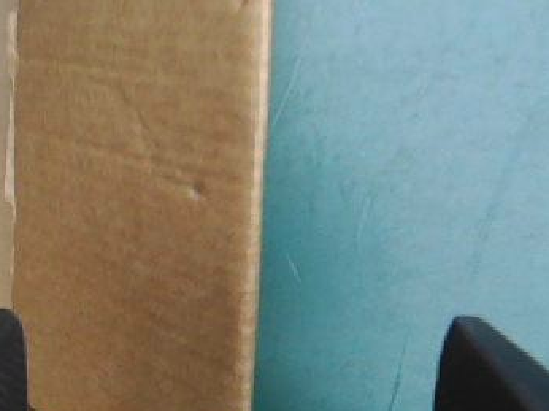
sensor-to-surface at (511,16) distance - 27.8 cm
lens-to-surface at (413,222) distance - 28.0 cm
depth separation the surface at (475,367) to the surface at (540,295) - 17.3 cm
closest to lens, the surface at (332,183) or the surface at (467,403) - The surface at (467,403)
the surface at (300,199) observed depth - 27.9 cm
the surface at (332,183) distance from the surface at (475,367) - 17.3 cm
